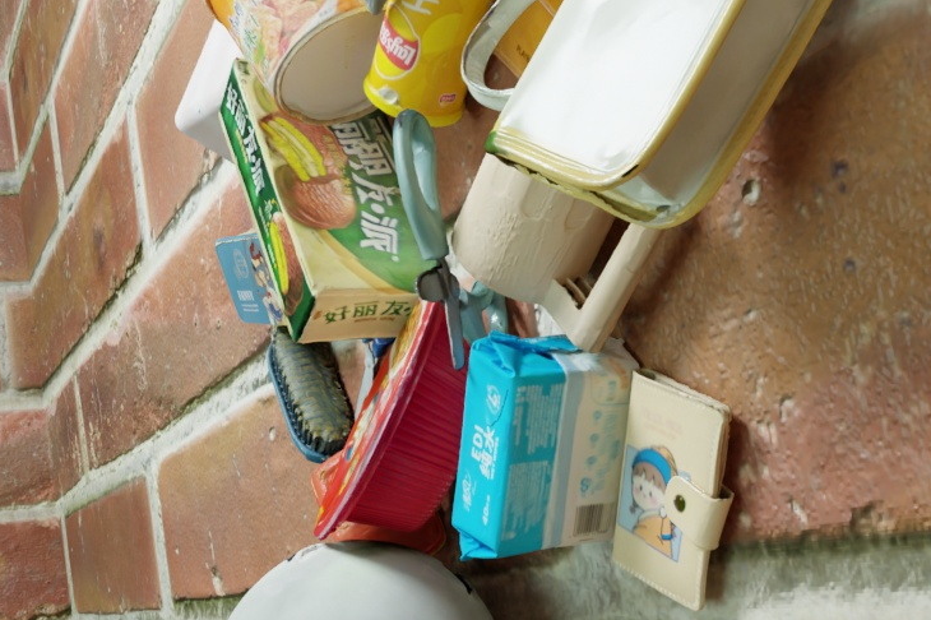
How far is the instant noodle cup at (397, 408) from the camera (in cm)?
79.2
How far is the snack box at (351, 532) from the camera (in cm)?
89.8
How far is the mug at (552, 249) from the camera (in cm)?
64.7
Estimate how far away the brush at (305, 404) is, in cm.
106.4
